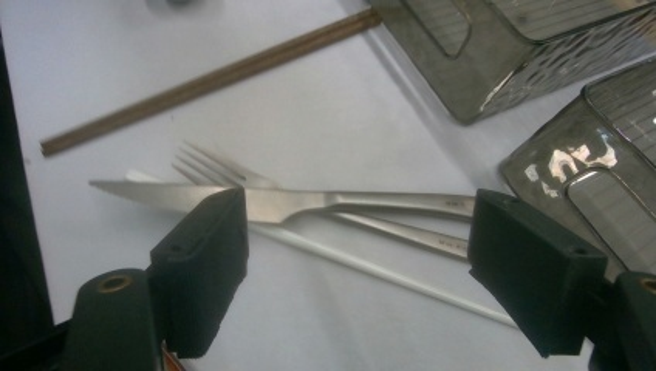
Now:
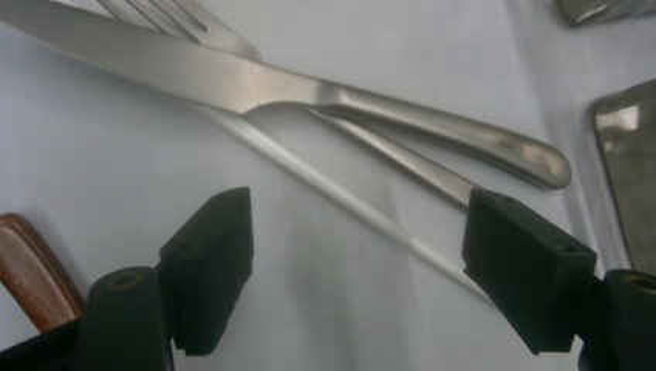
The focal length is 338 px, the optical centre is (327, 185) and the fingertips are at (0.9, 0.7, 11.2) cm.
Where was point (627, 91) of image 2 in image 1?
[516, 153]
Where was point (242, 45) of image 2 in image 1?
[268, 183]
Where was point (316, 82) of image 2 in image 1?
[321, 194]
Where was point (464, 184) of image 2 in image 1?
[435, 235]
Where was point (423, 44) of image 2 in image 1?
[379, 157]
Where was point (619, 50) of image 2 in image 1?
[502, 130]
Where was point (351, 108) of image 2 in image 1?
[346, 204]
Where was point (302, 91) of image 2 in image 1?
[314, 201]
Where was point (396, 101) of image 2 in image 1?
[373, 193]
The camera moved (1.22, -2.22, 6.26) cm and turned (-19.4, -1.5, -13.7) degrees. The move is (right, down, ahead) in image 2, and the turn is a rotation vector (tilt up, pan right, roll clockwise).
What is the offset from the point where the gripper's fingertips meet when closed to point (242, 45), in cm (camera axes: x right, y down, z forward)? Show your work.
Match in image 1: (268, 183)
Lens distortion: small
Without the rotation = (268, 183) rotated by (19.4, 1.5, 13.7) degrees = (290, 51)
Disparity in x = 290 − 242 = 48 px
Pixels from centre = 290 − 327 = -37 px
Depth = (focal length × move right − pixels from centre × move ahead) / disparity = (338 × 1.22 − (-37) × 6.26) / 48 = (412.36 − (-231.62)) / 48 = 643.98 / 48 = 13.4 cm
Right of the camera = (x − centre x) × depth / focal length = (242 − 327) × 13.4 / 338 = -3.4 cm
Down from the camera = (y − centre y) × depth / focal length = (45 − 185) × 13.4 / 338 = -5.6 cm
From the fingertips = (right, down, depth) − fingertips = (-3.4, -5.6, 13.4) − (0.9, 0.7, 11.2) = (-4.3, -6.3, 2.2) cm
If I closed now, would that point be between the fingertips? no
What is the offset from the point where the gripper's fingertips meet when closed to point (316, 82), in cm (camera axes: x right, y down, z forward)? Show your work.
Match in image 1: (321, 194)
Lens distortion: small
Without the rotation = (321, 194) rotated by (19.4, 1.5, 13.7) degrees = (342, 76)
Disparity in x = 342 − 316 = 26 px
Pixels from centre = 342 − 327 = 15 px
Depth = (focal length × move right − pixels from centre × move ahead) / disparity = (338 × 1.22 − 15 × 6.26) / 26 = (412.36 − 93.9) / 26 = 318.46 / 26 = 12.2 cm
Right of the camera = (x − centre x) × depth / focal length = (316 − 327) × 12.2 / 338 = -0.4 cm
Down from the camera = (y − centre y) × depth / focal length = (82 − 185) × 12.2 / 338 = -3.7 cm
From the fingertips = (right, down, depth) − fingertips = (-0.4, -3.7, 12.2) − (0.9, 0.7, 11.2) = (-1.3, -4.4, 1.0) cm
If I closed now, would that point be between the fingertips? no
